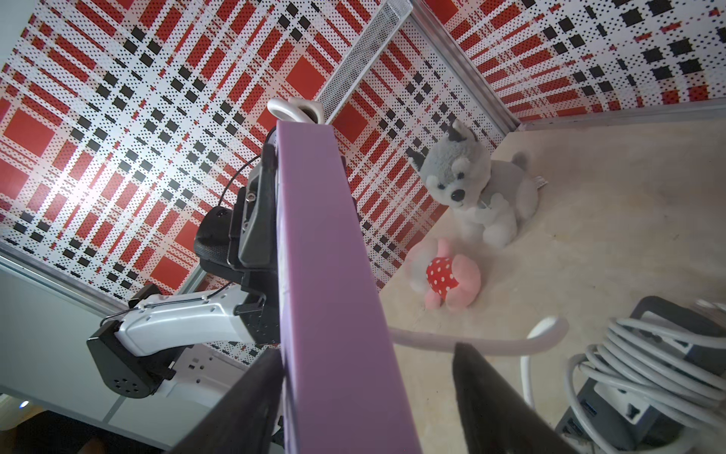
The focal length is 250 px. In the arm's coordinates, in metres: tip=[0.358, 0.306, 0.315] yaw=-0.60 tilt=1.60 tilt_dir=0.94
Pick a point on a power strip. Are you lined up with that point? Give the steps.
Power strip: at (631, 424)
Where the gripper would land if lowered straight down: (367, 368)
Offset right in the image ~ 0.047 m
Offset up in the image ~ 0.062 m (measured parallel to the ground, though from here the point appears below the landing spot)
Image right, in the arm's axes = (cos(yaw), sin(yaw)) = (cos(-0.60), sin(-0.60)) = (0.825, -0.565)
Image up, in the arm's axes = (-sin(yaw), cos(yaw)) = (0.565, 0.825)
Move = offset right * image right + offset up * image up = 0.047 * (0.825, -0.565) + 0.062 * (0.565, 0.825) = (0.074, 0.025) m
New position = tip + move = (0.358, 0.306) + (0.074, 0.025) = (0.432, 0.331) m
Length of the move = sqrt(0.074**2 + 0.025**2) = 0.078 m
Lined up (within 0.02 m)? 0.078 >= 0.02, so no
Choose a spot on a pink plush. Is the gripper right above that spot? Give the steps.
Pink plush: at (442, 273)
Where the gripper would land if lowered straight down: (367, 368)
Offset right in the image ~ -0.038 m (measured parallel to the ground, though from here the point appears right of the landing spot)
Offset up in the image ~ 0.329 m
Image right, in the arm's axes = (cos(yaw), sin(yaw)) = (cos(-0.60), sin(-0.60)) = (0.825, -0.565)
Image up, in the arm's axes = (-sin(yaw), cos(yaw)) = (0.565, 0.825)
Move = offset right * image right + offset up * image up = -0.038 * (0.825, -0.565) + 0.329 * (0.565, 0.825) = (0.155, 0.293) m
New position = tip + move = (0.358, 0.306) + (0.155, 0.293) = (0.513, 0.599) m
Length of the move = sqrt(0.155**2 + 0.293**2) = 0.331 m
Lined up (within 0.02 m)? 0.331 >= 0.02, so no
